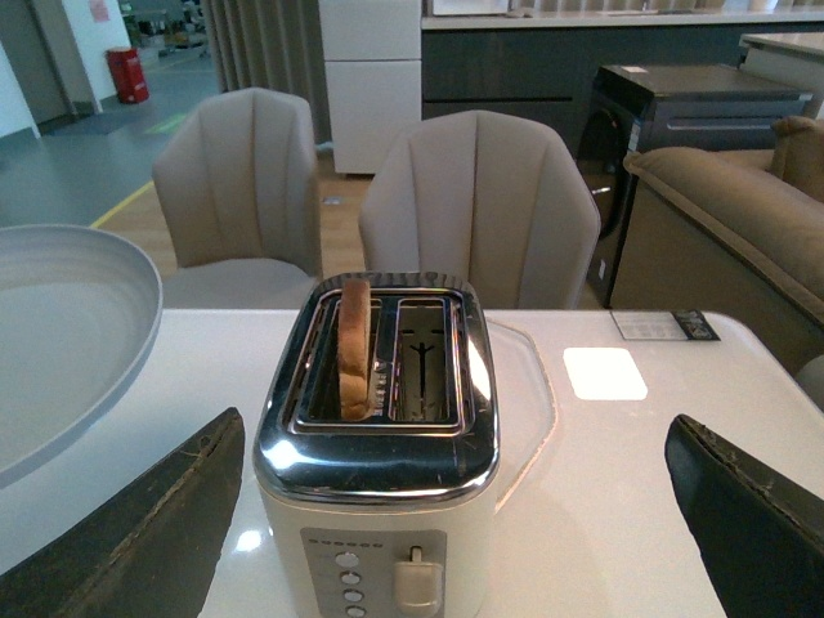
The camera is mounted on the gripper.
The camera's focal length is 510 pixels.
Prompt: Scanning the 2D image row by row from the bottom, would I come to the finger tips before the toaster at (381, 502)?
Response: No.

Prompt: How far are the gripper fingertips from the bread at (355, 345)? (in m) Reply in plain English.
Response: The distance separating the bread at (355, 345) from the fingertips is 0.232 m.

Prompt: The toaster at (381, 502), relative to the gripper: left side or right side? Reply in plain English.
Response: To bring the tool in line with the toaster at (381, 502), nudge it left.

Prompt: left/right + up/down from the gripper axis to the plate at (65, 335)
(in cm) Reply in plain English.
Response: Aligning the claw with the plate at (65, 335) in the tool frame takes 21.0 cm left and 8.8 cm down.

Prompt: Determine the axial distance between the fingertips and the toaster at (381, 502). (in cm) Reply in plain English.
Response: Moving straight along its axis, the tool tip reaches the level of the toaster at (381, 502) after 10.8 cm.

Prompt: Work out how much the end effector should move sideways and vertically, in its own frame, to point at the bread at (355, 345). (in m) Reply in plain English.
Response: In the gripper frame, pointing the fingers straight at the bread at (355, 345) calls for a shift of 0.044 m left and 0.112 m down.

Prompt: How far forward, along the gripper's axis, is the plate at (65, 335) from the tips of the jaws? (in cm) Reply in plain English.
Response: The forward distance from the fingertips along the tool axis to the plate at (65, 335) is 17.2 cm.

